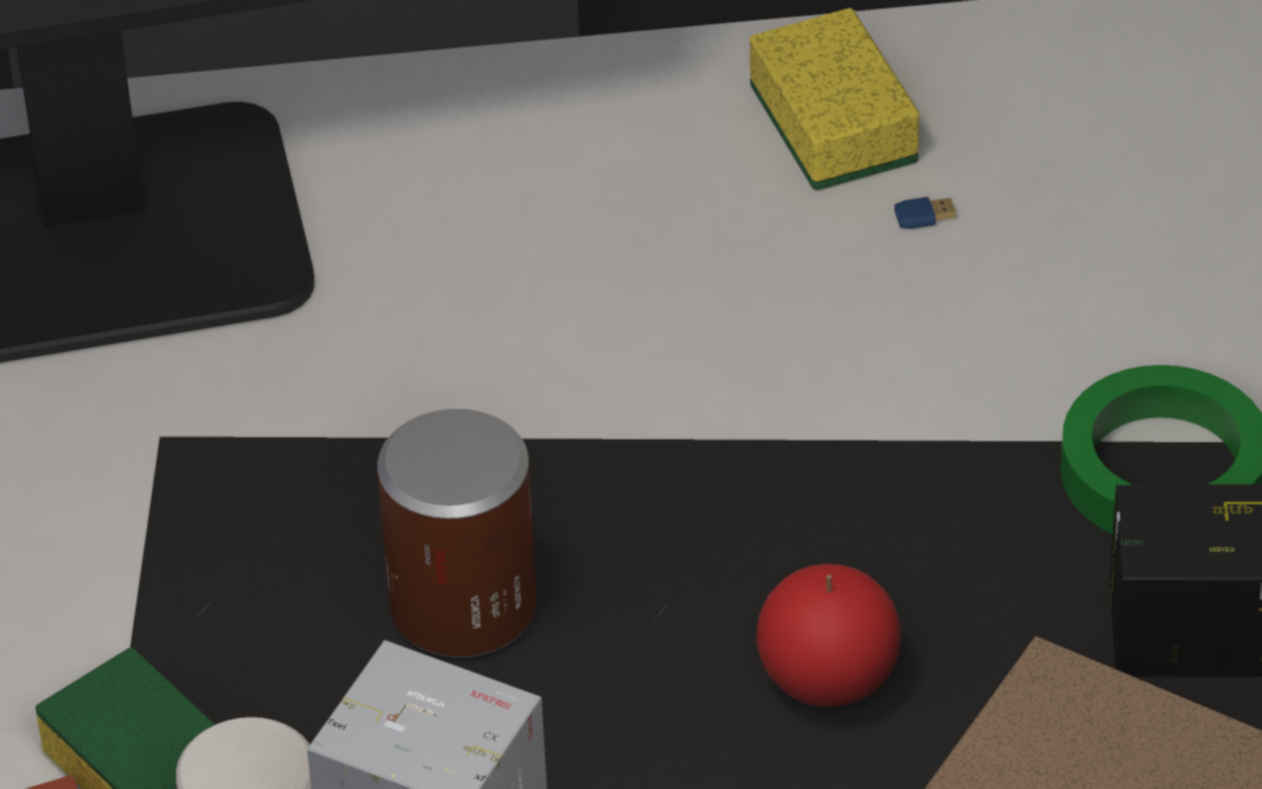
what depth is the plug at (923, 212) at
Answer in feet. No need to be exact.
9 ft
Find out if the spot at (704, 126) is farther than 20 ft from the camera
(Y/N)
N
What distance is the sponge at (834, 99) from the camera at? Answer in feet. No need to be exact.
9 ft
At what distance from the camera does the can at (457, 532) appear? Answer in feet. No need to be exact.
8 ft
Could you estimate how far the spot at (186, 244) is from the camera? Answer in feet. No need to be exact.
9 ft
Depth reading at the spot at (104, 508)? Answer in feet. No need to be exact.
8 ft
